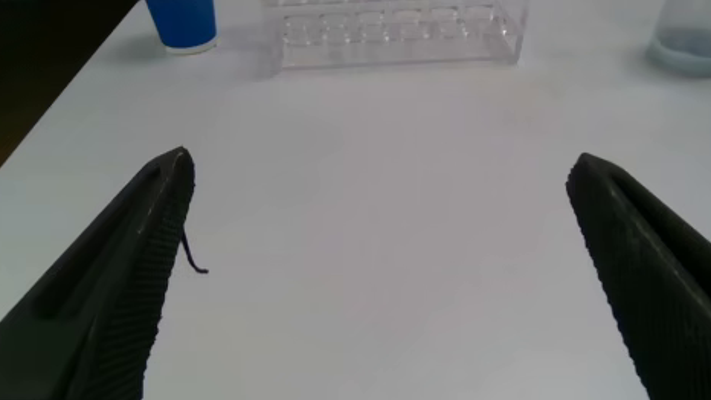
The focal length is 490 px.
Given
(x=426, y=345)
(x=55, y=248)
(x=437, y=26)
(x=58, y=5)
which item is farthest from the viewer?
(x=58, y=5)

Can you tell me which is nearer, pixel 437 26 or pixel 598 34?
pixel 437 26

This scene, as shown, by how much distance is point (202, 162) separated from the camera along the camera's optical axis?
366 mm

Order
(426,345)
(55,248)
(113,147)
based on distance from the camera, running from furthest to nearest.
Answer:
(113,147)
(55,248)
(426,345)

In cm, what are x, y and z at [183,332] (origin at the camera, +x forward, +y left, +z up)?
(25.8, 9.0, -6.9)

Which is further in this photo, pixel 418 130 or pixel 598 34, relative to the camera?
pixel 598 34

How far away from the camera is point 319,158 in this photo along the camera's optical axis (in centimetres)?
36.6

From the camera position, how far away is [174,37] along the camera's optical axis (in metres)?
0.489

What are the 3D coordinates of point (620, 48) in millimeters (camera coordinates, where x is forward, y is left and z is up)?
(487, -259, 149)

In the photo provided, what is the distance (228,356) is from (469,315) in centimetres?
12.6

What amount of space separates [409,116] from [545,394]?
9.37 inches

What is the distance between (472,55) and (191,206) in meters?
0.302

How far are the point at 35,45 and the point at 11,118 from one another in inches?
27.56

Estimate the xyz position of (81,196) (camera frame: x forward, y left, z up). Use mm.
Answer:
(341, 194, 3)

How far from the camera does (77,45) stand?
2340mm

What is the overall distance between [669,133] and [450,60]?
0.635ft

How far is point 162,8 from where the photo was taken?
0.466 metres

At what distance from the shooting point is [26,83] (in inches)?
81.86

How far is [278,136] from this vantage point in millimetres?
388

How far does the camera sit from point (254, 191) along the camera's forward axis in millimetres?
341

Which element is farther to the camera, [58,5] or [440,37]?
[58,5]

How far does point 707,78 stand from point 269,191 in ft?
1.295

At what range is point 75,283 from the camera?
80 mm
